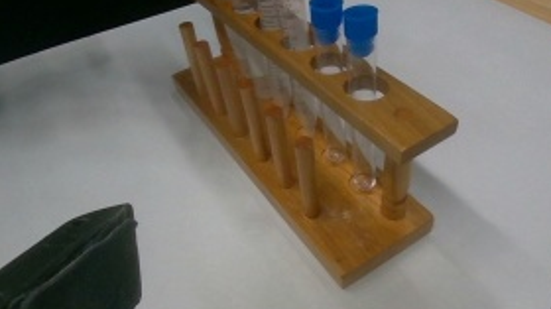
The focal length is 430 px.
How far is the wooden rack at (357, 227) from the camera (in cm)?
26.9
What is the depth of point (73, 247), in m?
0.069
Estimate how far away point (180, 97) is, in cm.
36.7
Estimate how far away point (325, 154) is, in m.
0.286
